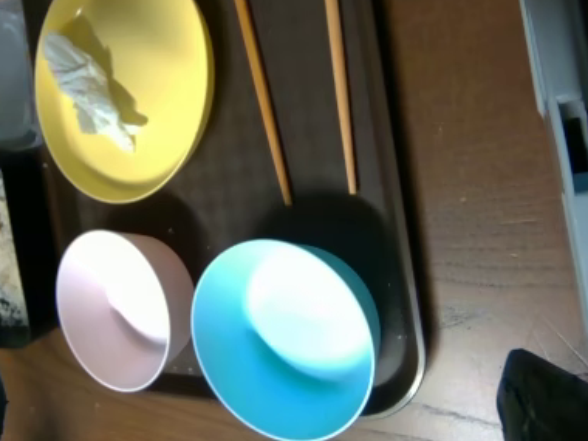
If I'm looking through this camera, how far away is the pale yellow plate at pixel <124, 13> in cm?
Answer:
Depth: 37.8 centimetres.
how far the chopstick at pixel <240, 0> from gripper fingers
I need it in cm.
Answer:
About 28.5 centimetres from the chopstick at pixel <240, 0>.
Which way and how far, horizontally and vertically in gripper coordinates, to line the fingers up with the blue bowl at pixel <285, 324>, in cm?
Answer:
It's 2.8 centimetres right and 13.4 centimetres down in the gripper's frame.
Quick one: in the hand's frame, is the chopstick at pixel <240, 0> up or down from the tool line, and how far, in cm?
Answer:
Move the gripper 6.1 centimetres up.
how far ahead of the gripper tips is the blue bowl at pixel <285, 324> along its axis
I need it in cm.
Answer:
Estimated 20.0 centimetres.
